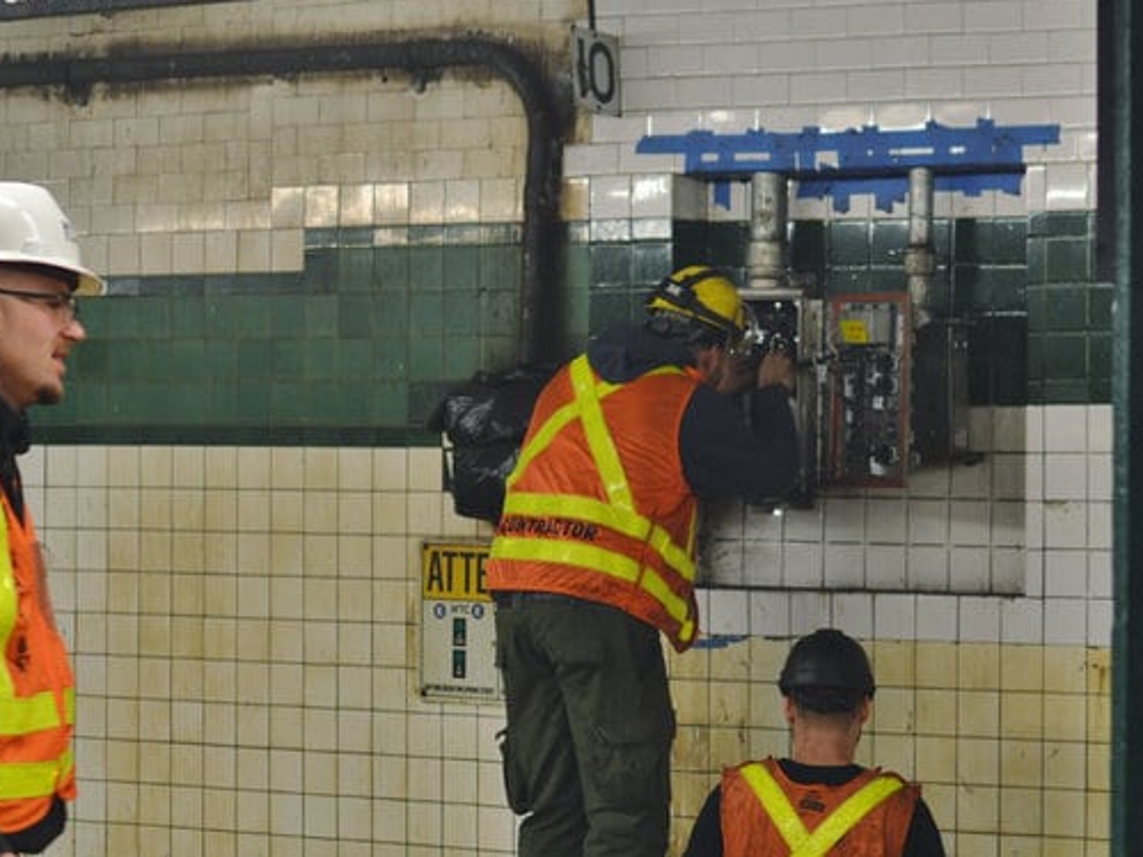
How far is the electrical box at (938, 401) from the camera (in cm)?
678.5
